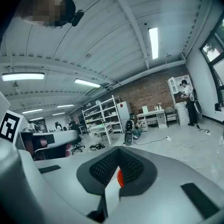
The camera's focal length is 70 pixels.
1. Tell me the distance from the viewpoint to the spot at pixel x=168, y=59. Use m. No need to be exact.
About 1.88 m.
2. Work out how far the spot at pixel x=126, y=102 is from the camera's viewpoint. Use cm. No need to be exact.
It's roughly 296 cm from the lens.
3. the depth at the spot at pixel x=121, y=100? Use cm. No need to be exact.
It's about 359 cm away.
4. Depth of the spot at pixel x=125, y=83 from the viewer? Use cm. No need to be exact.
331 cm, roughly.
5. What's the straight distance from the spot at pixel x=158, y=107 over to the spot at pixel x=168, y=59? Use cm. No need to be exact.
Just about 231 cm.
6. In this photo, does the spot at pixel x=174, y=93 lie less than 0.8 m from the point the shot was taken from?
Nope.
